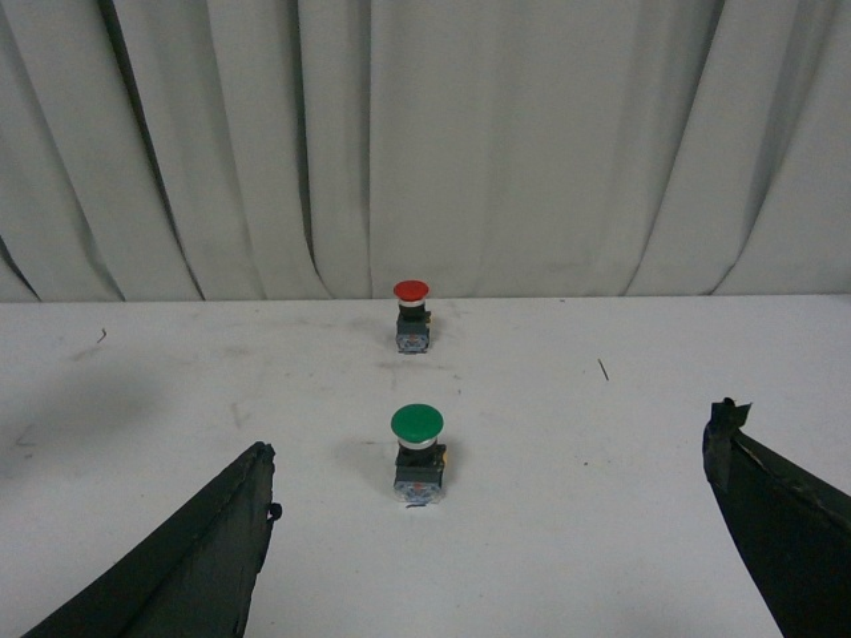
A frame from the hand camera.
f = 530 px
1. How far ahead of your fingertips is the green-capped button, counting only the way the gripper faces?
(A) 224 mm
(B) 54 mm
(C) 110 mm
A
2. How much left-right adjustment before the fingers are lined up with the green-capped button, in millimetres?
15 mm left
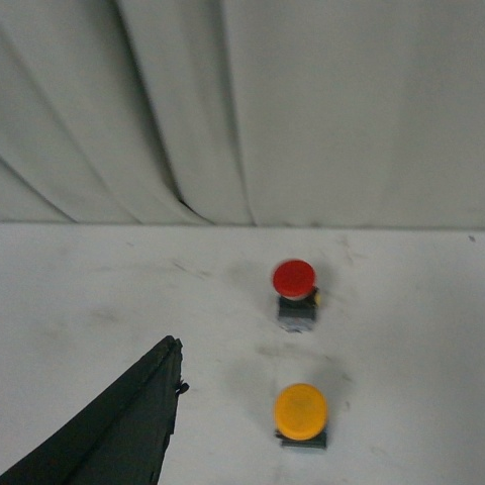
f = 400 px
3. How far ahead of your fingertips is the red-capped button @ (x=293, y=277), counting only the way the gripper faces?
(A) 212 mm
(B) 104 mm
A
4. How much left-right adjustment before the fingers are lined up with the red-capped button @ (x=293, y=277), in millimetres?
11 mm left
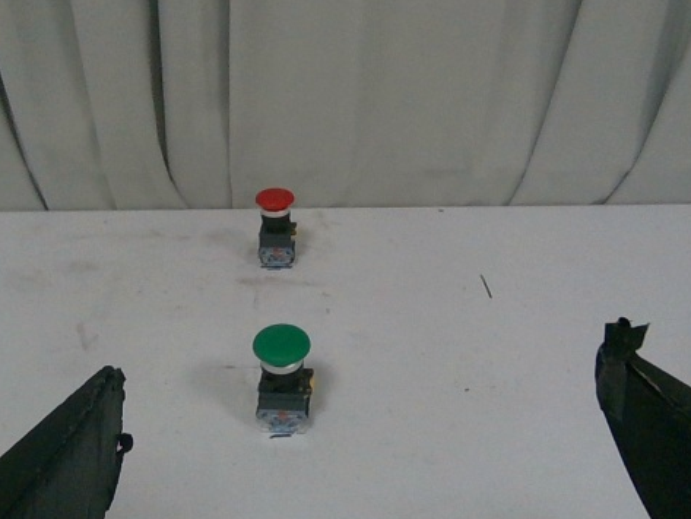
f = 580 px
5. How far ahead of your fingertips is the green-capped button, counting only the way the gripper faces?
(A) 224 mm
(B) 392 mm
A
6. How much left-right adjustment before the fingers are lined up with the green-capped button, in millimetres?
15 mm left
